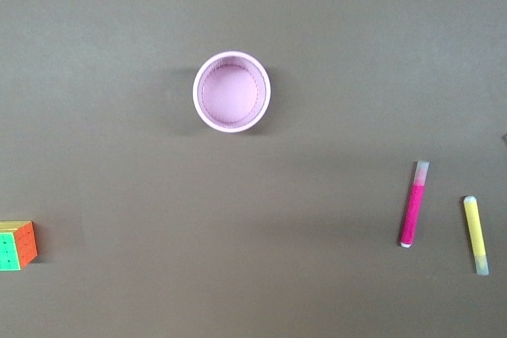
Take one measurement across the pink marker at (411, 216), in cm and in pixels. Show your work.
Physical size ≈ 13.1 cm
Opposite edges: (405, 247), (424, 161)
Size in the image = √((424 - 405)² + (247 - 161)²) = 88 px
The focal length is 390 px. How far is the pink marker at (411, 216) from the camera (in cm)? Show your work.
Distance from the camera = focal length × physical size / size in the image = 390 × 13.1 / 88 = 58.1 cm
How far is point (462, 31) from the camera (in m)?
0.502
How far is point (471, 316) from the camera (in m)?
0.626
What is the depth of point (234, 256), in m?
0.611
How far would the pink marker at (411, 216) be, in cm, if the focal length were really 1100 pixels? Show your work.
Distance from the camera = focal length × physical size / size in the image = 1100 × 13.1 / 88 = 163.8 cm
